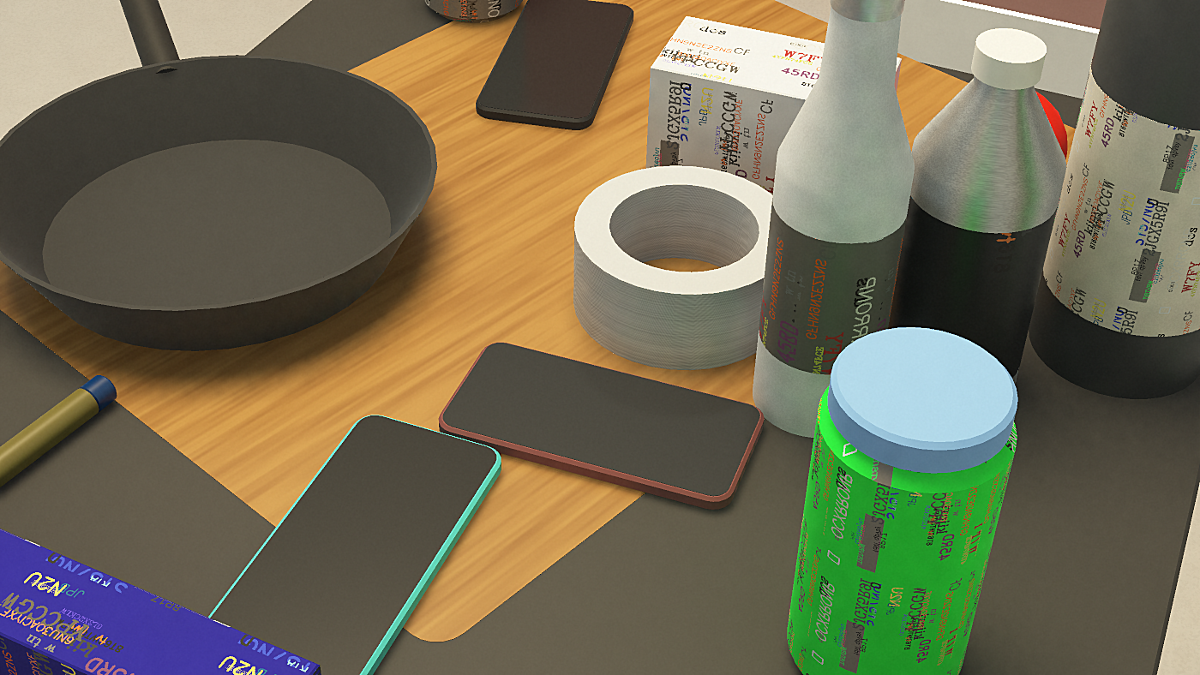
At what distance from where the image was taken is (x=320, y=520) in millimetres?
730

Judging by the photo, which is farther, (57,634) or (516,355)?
(516,355)

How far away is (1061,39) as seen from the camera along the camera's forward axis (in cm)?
215.5

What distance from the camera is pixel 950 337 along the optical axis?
2.022 feet

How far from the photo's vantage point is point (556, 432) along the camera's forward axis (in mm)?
778

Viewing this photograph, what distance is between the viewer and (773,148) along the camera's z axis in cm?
90.4

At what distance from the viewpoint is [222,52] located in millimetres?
2471

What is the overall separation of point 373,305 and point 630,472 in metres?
0.18

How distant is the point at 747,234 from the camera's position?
2.826 feet

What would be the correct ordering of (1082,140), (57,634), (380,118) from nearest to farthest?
(57,634), (1082,140), (380,118)

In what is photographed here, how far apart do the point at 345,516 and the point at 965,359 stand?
0.29m

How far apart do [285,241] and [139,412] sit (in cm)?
14.4

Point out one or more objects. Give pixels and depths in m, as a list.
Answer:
- phone [605, 424]: 0.782 m

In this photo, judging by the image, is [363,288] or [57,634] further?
[363,288]

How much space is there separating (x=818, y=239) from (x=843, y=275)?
0.071 ft

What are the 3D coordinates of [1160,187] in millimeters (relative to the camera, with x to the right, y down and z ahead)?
(250, -67, 740)

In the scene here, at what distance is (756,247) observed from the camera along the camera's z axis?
0.83 metres

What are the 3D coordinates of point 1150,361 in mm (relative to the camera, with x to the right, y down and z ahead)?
(266, 12, 802)
